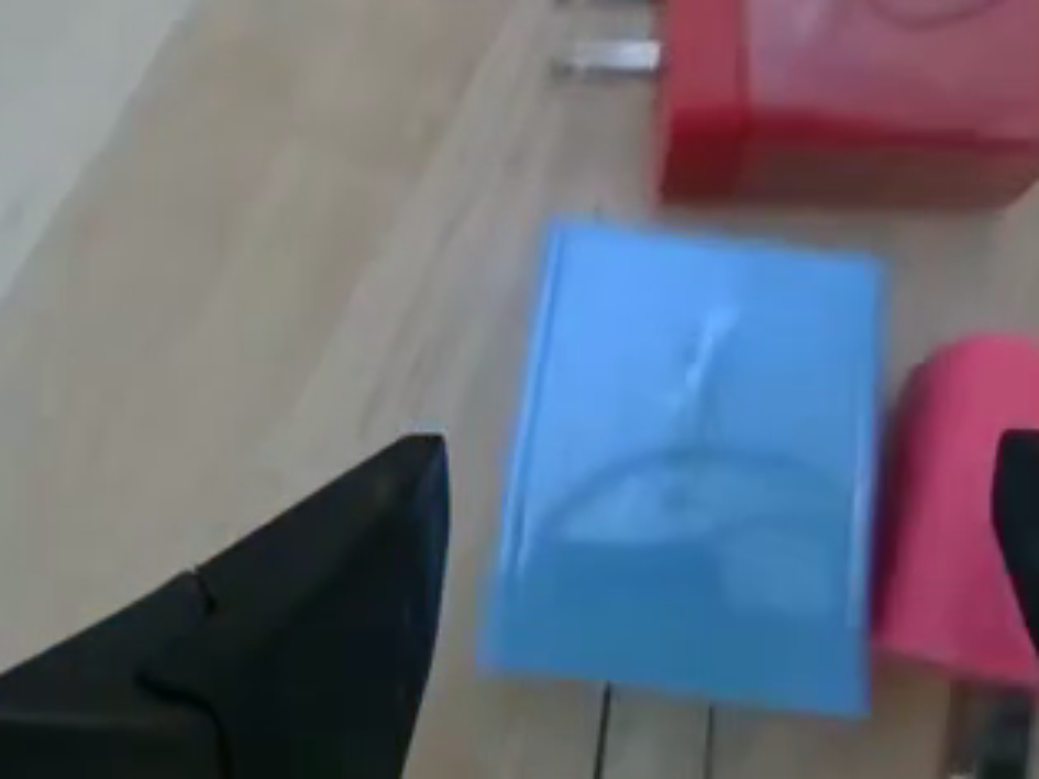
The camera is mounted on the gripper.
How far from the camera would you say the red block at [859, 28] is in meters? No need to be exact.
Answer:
0.16 metres
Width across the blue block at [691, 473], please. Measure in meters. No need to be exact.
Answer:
0.04 metres
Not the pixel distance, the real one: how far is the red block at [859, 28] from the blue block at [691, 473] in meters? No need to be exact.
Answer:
0.07 metres
